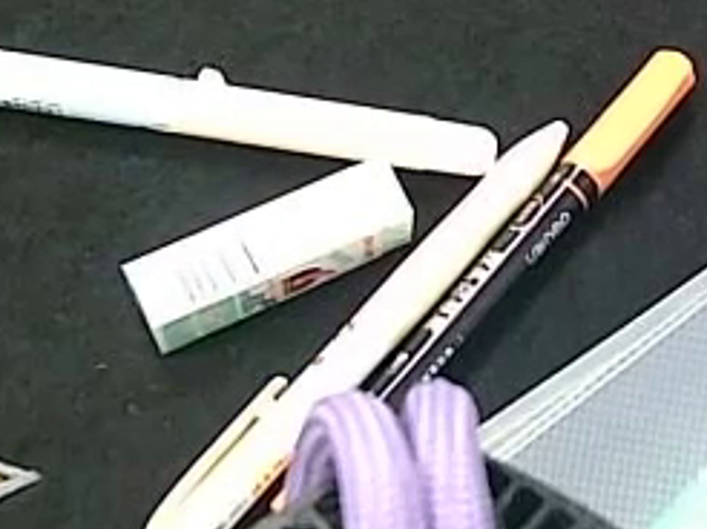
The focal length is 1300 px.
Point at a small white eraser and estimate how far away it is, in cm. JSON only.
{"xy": [193, 286], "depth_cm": 26.8}
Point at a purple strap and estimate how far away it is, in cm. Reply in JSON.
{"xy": [412, 472], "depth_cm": 12.3}
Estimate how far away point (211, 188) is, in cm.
29.3
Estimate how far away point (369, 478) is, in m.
0.121
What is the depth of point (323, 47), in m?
0.307
